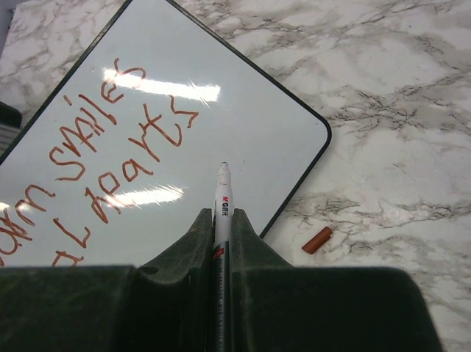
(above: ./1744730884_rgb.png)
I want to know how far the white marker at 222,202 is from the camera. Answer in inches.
5.9 in.

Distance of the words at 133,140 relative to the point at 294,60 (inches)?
10.4 in.

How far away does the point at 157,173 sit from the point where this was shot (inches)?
13.5 in.

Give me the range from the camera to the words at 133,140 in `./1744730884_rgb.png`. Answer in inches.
13.3 in.

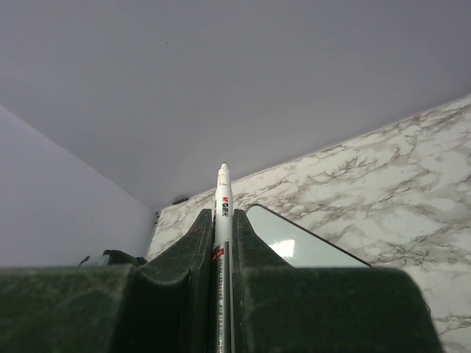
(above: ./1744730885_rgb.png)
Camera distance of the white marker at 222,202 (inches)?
6.0 in.

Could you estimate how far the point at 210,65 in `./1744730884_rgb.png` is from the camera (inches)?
13.7 in.

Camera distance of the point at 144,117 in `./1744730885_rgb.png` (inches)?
34.4 in.

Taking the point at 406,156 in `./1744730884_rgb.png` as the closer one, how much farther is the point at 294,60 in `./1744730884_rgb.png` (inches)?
3.3 in.

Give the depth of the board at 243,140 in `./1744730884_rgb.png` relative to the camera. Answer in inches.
13.9 in.

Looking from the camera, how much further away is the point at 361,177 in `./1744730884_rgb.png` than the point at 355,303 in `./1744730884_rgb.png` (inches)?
12.9 in.

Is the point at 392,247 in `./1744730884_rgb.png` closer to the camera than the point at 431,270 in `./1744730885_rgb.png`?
Yes.

